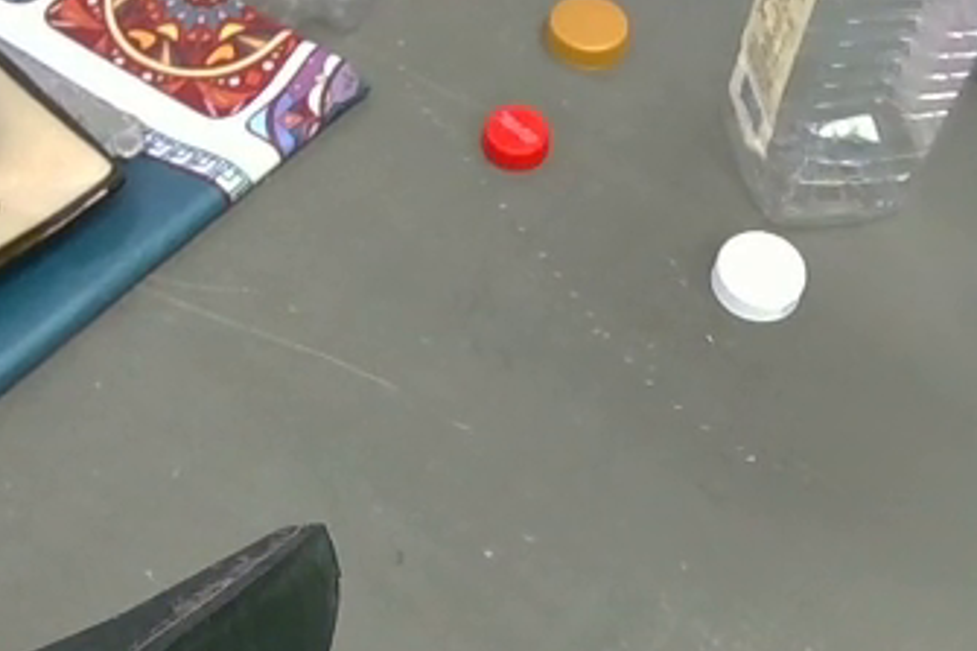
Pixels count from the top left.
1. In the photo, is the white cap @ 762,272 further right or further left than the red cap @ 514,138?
Right
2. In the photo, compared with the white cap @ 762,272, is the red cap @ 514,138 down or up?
Up
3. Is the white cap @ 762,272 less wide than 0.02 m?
No
